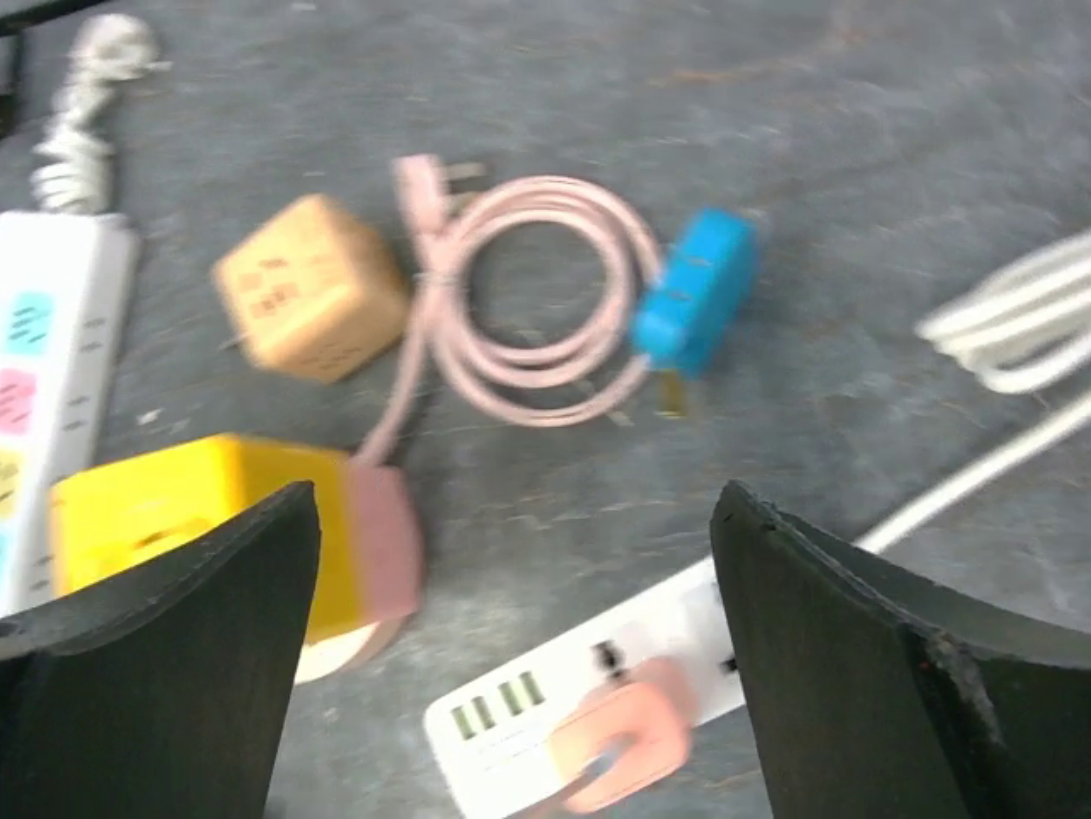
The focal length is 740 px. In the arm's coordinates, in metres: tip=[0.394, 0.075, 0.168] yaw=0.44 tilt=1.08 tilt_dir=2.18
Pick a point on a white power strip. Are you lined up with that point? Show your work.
White power strip: pixel (57, 260)
Spot straight below the gripper: (641, 514)
Offset right in the picture ≈ -0.296 m
Offset up in the picture ≈ 0.134 m
Picture right, in the arm's axes = (cos(yaw), sin(yaw)) = (cos(0.44), sin(0.44)) = (0.905, 0.426)
Picture up, in the arm's axes = (-sin(yaw), cos(yaw)) = (-0.426, 0.905)
Move = offset right × picture right + offset up × picture up = -0.296 × (0.905, 0.426) + 0.134 × (-0.426, 0.905) = (-0.325, -0.005) m
New position = tip + move = (0.394, 0.075) + (-0.325, -0.005) = (0.069, 0.070) m
Length of the move = √((-0.325)² + (-0.005)²) = 0.325 m
Lined up (within 0.02 m)? 0.325 ≥ 0.02, so no
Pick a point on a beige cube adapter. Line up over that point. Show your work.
Beige cube adapter: pixel (307, 280)
Spot straight below the gripper: (641, 514)
Offset right in the picture ≈ -0.122 m
Offset up in the picture ≈ 0.093 m
Picture right, in the arm's axes = (cos(yaw), sin(yaw)) = (cos(0.44), sin(0.44)) = (0.905, 0.426)
Picture up, in the arm's axes = (-sin(yaw), cos(yaw)) = (-0.426, 0.905)
Move = offset right × picture right + offset up × picture up = -0.122 × (0.905, 0.426) + 0.093 × (-0.426, 0.905) = (-0.150, 0.032) m
New position = tip + move = (0.394, 0.075) + (-0.150, 0.032) = (0.244, 0.107) m
Length of the move = √((-0.150)² + 0.032²) = 0.153 m
Lined up before the move (within 0.02 m)? 0.153 ≥ 0.02, so no
